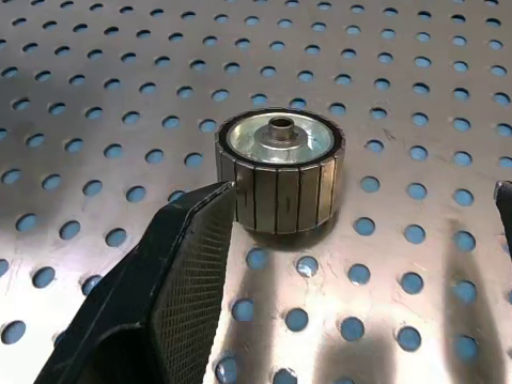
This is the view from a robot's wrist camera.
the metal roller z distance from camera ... 12.2cm
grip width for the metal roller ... 3.5cm
